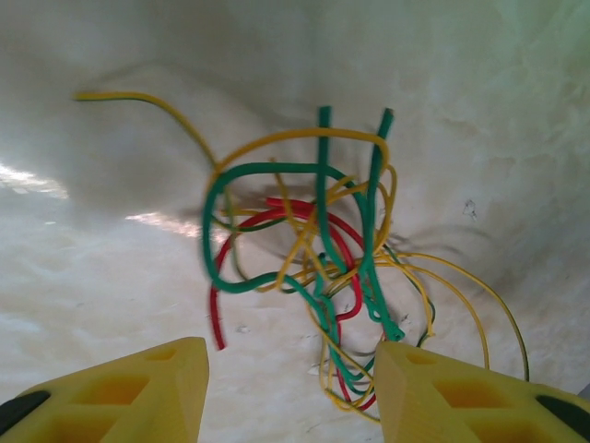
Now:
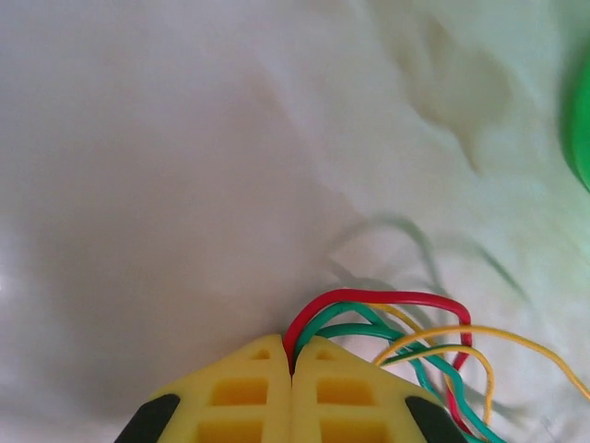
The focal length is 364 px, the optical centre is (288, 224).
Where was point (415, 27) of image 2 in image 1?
out of view
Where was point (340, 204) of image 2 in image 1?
out of view
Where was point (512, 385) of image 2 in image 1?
[429, 166]
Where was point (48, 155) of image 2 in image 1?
out of view
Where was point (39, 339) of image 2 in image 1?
out of view
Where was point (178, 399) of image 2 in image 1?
on the gripper
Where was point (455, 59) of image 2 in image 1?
out of view
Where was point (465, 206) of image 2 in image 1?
out of view
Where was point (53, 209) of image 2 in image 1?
out of view
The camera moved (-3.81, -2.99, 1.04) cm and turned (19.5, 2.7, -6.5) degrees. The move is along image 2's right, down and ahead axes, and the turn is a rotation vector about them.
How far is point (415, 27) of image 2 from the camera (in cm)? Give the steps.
Same point in image 1: out of view, so can't triangulate
Estimated depth ≈ 8.7 cm
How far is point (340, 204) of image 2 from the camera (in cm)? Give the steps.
Same point in image 1: out of view, so can't triangulate
Estimated depth ≈ 9.2 cm
